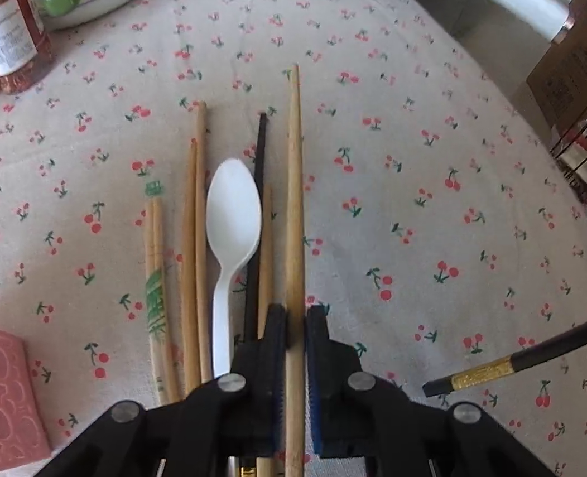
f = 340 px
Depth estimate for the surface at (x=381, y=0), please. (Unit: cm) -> 28.9 centimeters
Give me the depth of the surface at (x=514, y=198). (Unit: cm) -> 20.8 centimeters
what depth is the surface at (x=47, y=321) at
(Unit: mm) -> 143 millimeters
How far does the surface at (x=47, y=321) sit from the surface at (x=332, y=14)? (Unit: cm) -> 32.2 centimeters
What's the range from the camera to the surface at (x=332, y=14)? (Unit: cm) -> 26.5 centimeters
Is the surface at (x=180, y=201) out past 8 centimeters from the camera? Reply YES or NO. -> YES
